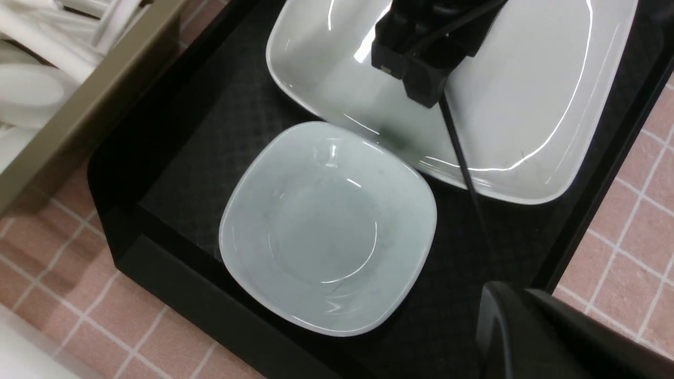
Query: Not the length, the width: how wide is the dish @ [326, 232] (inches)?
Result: roughly 5.1 in
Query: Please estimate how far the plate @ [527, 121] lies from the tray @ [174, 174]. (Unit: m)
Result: My estimate is 0.260 m.
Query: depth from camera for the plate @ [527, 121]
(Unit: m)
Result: The camera is 0.356 m from the plate @ [527, 121].
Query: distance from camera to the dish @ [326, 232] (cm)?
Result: Depth: 32.5 cm.
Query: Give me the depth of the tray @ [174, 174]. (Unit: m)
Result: Depth: 0.332 m.
